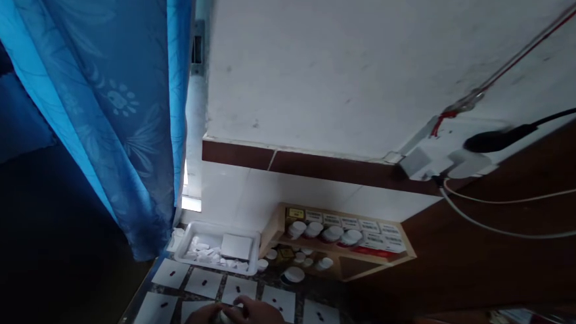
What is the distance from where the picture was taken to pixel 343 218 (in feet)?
1.974

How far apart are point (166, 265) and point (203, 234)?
0.193 metres

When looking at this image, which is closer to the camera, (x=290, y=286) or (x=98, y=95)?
(x=98, y=95)

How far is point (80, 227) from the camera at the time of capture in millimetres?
979

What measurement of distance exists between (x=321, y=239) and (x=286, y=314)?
32.0cm

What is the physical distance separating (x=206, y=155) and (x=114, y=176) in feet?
1.793

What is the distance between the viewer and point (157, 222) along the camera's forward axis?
0.649 metres

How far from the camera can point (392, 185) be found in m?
0.521

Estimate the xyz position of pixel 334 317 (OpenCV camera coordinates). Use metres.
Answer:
(0.139, 0.592, 0.602)

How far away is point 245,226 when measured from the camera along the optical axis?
0.682m

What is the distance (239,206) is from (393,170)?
0.382 m

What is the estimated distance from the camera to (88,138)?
1.035 feet

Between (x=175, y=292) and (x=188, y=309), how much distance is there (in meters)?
0.070

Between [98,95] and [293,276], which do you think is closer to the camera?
[98,95]

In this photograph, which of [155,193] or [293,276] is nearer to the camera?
[155,193]

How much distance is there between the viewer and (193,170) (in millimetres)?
606

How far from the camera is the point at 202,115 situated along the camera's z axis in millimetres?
471

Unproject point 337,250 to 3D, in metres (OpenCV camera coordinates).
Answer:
(0.130, 0.314, 0.594)

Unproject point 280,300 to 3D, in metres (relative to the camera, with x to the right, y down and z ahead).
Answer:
(-0.006, 0.553, 0.586)

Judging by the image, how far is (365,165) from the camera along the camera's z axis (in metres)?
0.506

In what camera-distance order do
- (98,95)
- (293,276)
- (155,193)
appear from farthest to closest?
(293,276) > (155,193) > (98,95)

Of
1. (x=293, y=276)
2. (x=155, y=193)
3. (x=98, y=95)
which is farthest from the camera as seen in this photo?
(x=293, y=276)

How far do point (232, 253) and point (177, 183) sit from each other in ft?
1.301
